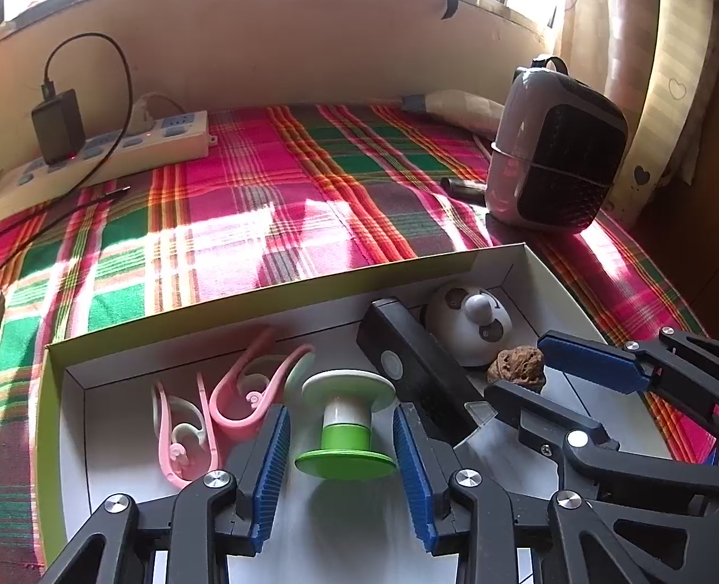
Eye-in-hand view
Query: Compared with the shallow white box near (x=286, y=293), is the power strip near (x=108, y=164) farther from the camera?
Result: yes
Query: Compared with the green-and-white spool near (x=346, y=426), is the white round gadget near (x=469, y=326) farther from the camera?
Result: yes
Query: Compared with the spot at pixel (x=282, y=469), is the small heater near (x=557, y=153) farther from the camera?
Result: yes
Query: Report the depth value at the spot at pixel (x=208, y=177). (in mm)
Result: about 245 mm
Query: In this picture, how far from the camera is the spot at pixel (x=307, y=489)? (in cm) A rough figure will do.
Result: about 11 cm
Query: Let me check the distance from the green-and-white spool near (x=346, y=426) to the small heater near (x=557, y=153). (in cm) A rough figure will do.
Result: about 23 cm
